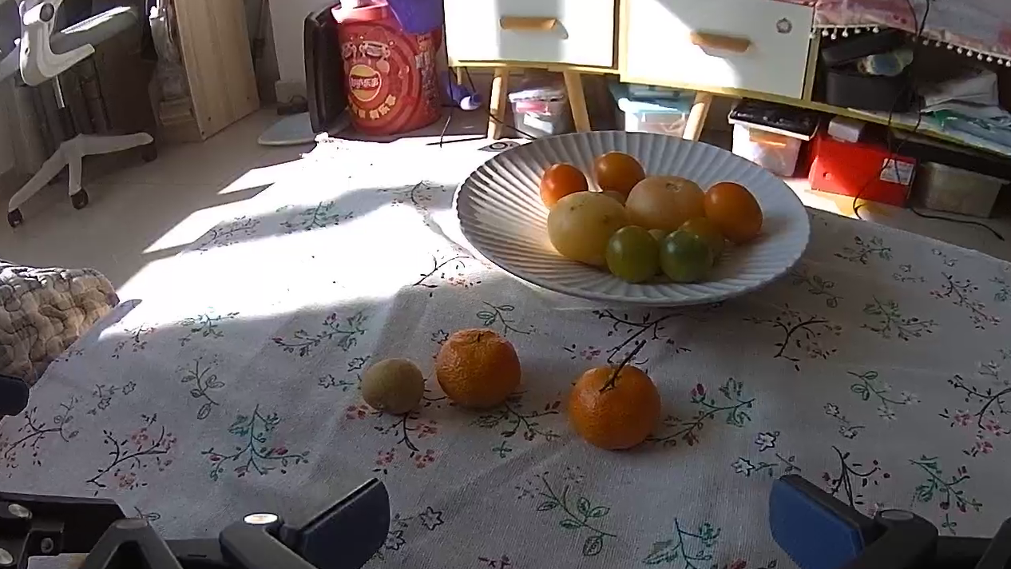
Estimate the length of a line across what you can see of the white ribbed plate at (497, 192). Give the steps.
Real size ≈ 20.3 cm
Edge pixels: (454, 213), (811, 228)
Size in the image = √((811 − 454)² + (228 − 213)²) = 357 px
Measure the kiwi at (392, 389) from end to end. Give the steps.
Real size ≈ 2.5 cm
Edge pixels: (392, 358), (392, 414)
Size in the image = 414 − 358 = 56 px
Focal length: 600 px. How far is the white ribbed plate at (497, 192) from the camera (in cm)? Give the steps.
Distance from the camera = focal length × real size ÷ size in the image = 600 × 20.3 ÷ 357 = 34.1 cm
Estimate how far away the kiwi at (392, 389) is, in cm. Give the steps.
Distance from the camera = focal length × real size ÷ size in the image = 600 × 2.5 ÷ 56 = 26.8 cm
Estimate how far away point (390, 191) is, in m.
0.408
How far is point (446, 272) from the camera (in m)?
0.331
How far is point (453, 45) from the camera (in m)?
1.162
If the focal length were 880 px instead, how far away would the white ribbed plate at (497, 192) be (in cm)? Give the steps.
Distance from the camera = focal length × real size ÷ size in the image = 880 × 20.3 ÷ 357 = 50.0 cm
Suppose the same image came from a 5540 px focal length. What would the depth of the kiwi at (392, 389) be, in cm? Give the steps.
Distance from the camera = focal length × real size ÷ size in the image = 5540 × 2.5 ÷ 56 = 247.3 cm
